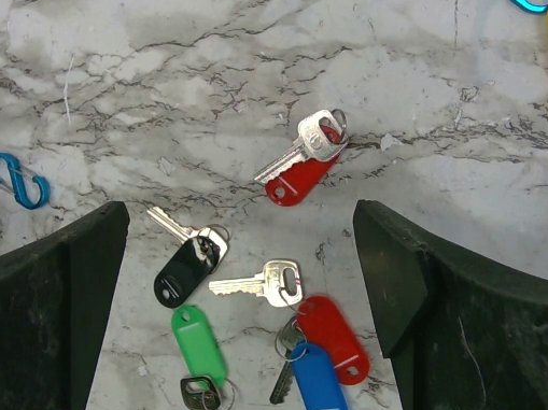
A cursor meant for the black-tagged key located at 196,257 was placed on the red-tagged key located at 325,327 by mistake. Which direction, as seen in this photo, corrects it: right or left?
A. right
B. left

B

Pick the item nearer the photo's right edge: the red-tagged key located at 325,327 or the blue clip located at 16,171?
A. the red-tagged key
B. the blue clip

A

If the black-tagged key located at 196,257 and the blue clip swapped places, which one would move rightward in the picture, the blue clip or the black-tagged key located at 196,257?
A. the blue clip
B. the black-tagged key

A

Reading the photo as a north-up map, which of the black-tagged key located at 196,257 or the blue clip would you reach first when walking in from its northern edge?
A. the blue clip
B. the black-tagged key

A

